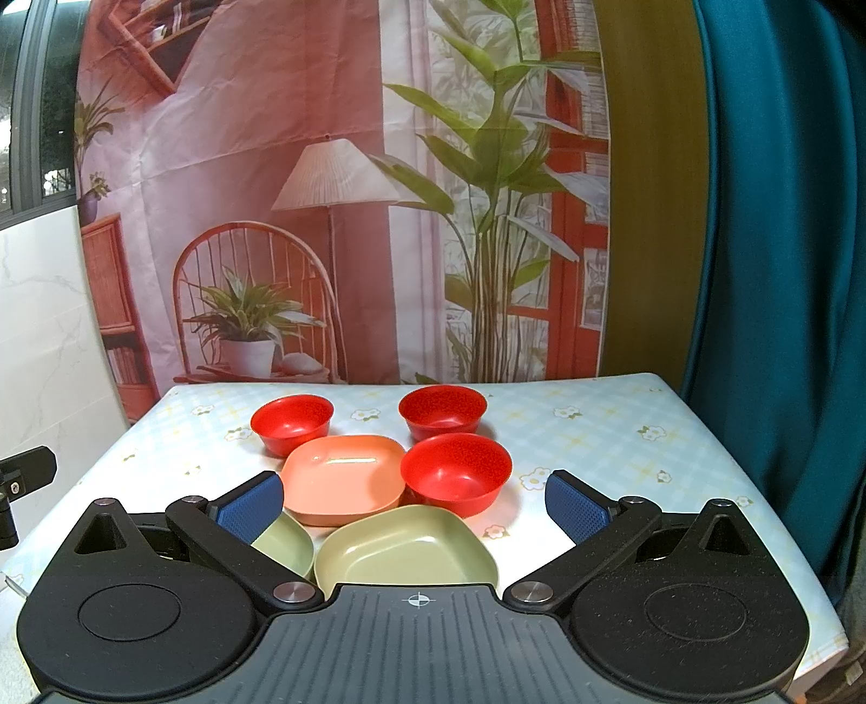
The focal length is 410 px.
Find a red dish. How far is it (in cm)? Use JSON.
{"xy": [437, 409], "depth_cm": 58.2}
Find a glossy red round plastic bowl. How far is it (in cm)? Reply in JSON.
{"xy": [458, 473], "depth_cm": 45.8}
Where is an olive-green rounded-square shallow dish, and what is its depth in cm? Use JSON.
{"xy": [422, 546], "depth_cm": 36.7}
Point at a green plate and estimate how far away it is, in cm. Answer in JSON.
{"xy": [287, 543], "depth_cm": 36.6}
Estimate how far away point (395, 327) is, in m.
0.763
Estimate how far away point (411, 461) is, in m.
0.436
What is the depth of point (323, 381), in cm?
83.3
